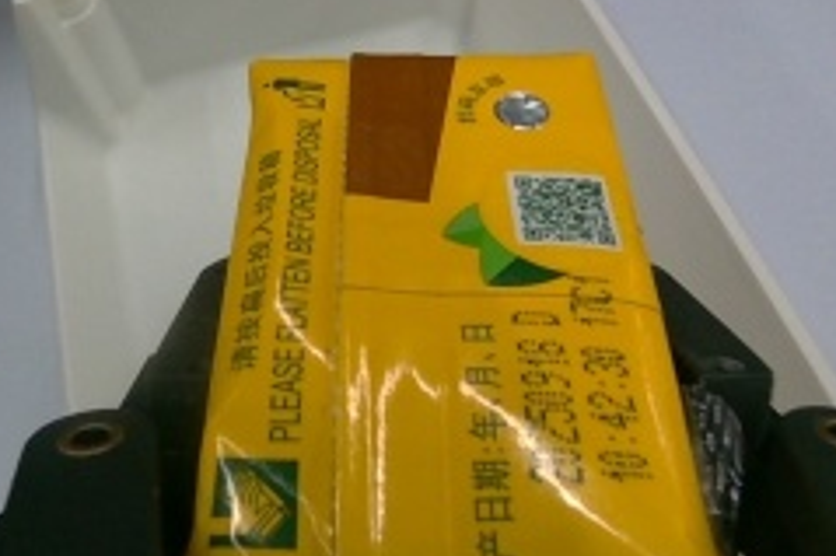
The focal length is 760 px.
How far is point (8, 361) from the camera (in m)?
0.291
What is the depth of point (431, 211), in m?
0.083
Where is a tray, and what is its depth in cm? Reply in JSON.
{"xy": [78, 8], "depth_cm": 29.7}
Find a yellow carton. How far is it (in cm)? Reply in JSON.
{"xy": [456, 375], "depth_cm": 7.3}
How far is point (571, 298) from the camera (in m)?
0.077
